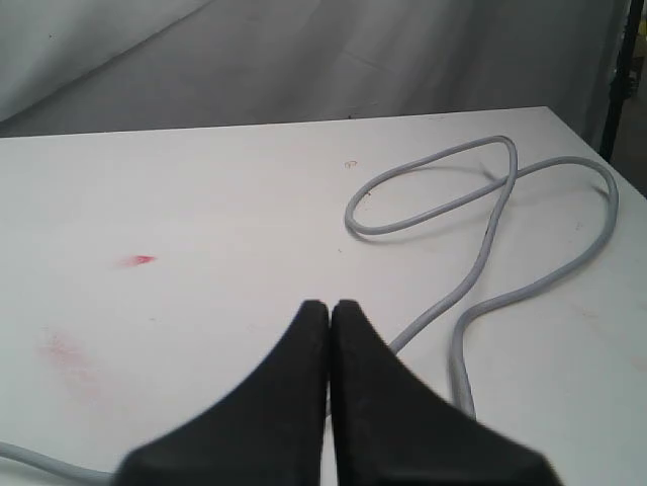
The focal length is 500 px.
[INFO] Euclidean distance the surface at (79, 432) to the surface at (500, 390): 10 inches.
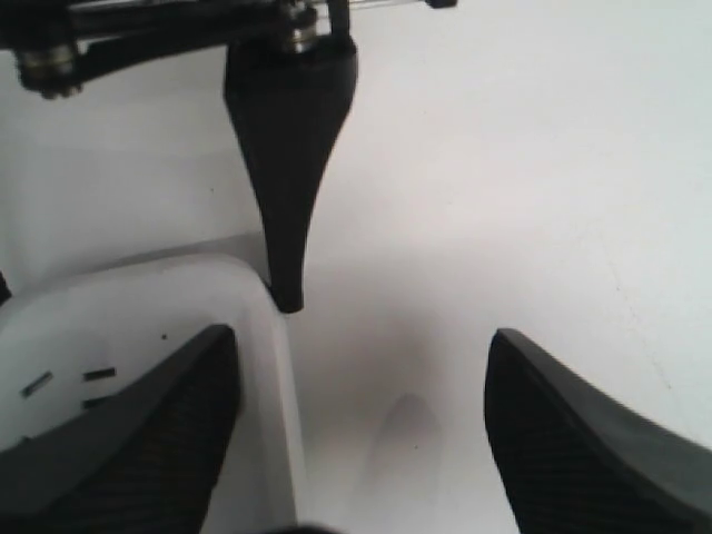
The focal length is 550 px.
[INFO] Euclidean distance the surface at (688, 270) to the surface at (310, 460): 4 inches.
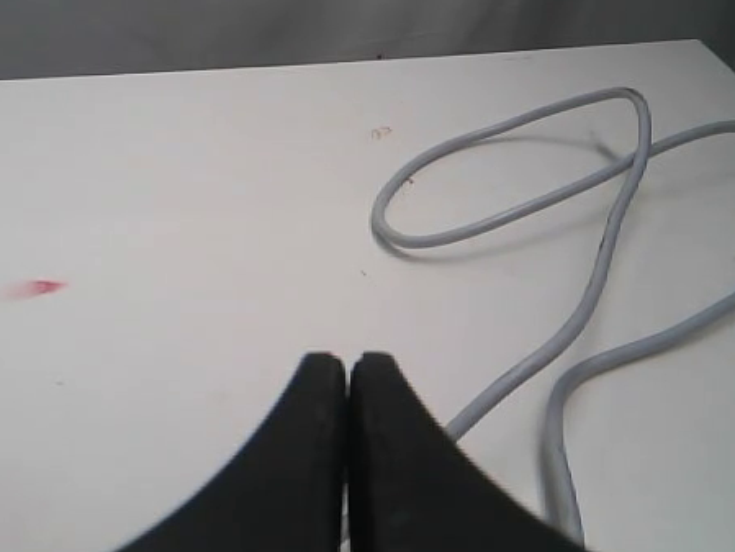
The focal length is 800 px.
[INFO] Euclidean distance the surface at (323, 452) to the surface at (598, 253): 15 inches.
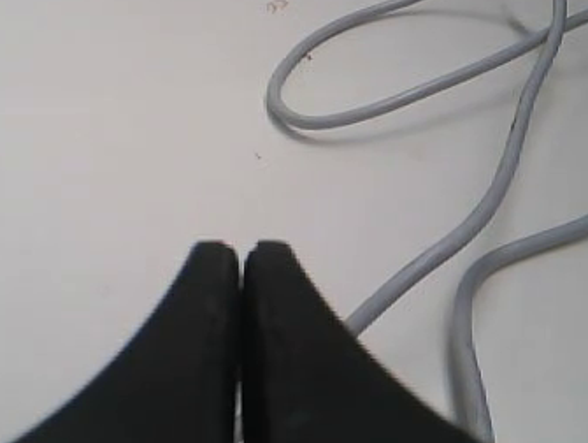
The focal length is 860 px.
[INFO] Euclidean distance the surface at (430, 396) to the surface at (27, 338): 6 inches.
